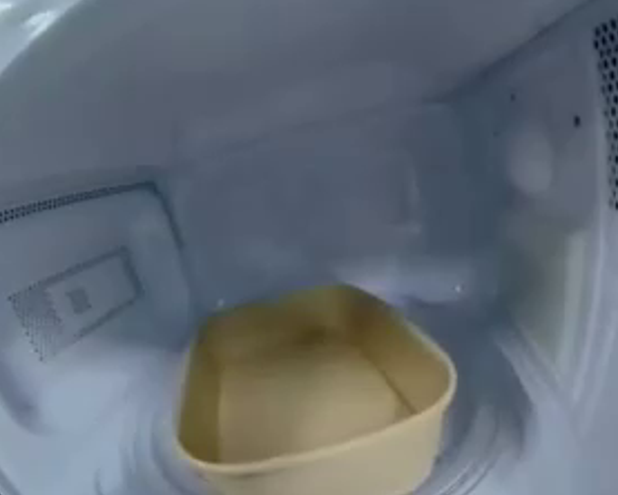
From the viewpoint of this photo, the spot at pixel (x=99, y=199) is 259 millimeters away.
From the viewpoint of this photo, the spot at pixel (x=389, y=284) is 305 millimeters away.
From the viewpoint of this photo, the spot at pixel (x=197, y=306) is 372 millimeters away.
From the viewpoint of this photo, the spot at pixel (x=81, y=237) is 238 millimeters away.
From the viewpoint of this photo, the spot at pixel (x=5, y=386) is 146 millimeters away.
From the viewpoint of this photo, the spot at pixel (x=264, y=290) is 344 millimeters away.
The Euclidean distance from the spot at pixel (x=389, y=284) to the spot at pixel (x=81, y=237) measures 265 millimeters.
